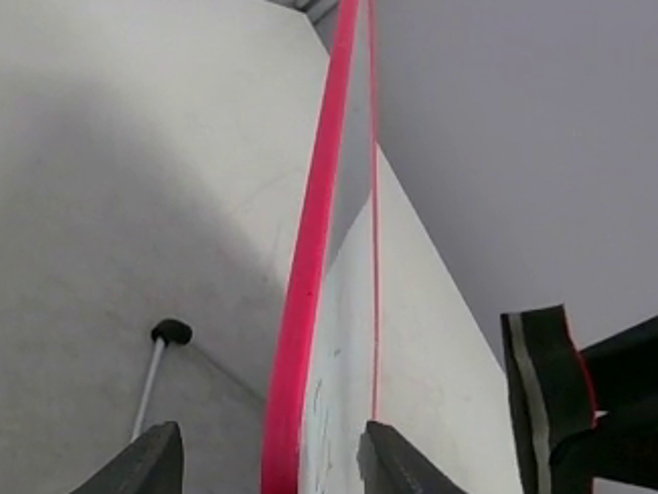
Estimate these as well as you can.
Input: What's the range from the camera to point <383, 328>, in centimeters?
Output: 65.0 cm.
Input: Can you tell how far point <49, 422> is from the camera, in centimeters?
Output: 32.3 cm.
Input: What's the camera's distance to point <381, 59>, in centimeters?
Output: 91.4 cm.
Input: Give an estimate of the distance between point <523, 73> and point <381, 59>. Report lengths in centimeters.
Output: 15.6 cm.
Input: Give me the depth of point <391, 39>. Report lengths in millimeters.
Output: 907 mm.
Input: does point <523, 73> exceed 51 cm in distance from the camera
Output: Yes.
